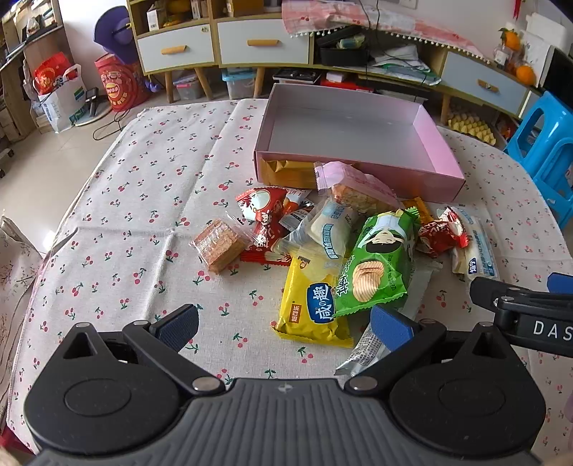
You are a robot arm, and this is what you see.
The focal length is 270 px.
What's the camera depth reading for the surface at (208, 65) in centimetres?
93.1 centimetres
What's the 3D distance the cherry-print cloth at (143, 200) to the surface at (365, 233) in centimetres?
26.1 centimetres
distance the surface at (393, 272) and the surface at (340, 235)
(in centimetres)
6.2 centimetres
